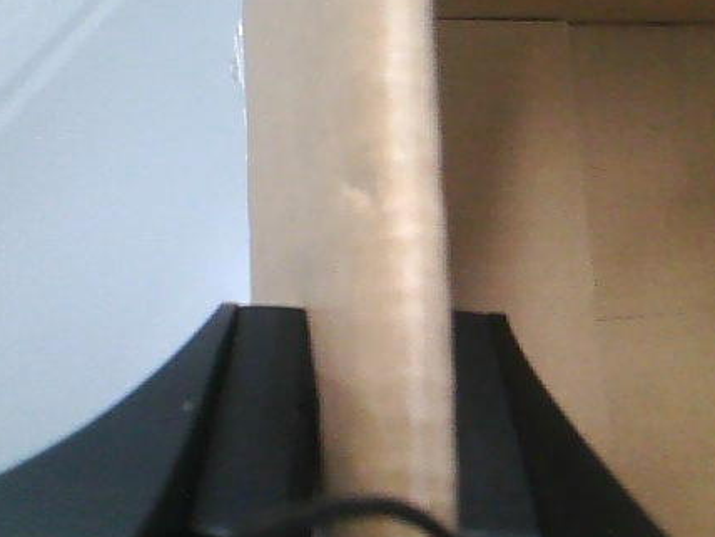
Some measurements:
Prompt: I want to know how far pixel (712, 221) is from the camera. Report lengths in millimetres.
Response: 353 mm

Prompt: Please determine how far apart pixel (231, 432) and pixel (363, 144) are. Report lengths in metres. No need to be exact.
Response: 0.04 m

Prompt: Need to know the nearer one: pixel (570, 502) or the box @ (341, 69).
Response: Pixel (570, 502)

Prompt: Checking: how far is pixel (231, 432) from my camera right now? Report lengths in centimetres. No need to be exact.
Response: 9 cm

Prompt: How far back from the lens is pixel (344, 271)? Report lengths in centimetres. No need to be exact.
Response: 10 cm

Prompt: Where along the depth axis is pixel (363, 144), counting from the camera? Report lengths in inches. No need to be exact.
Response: 4 in

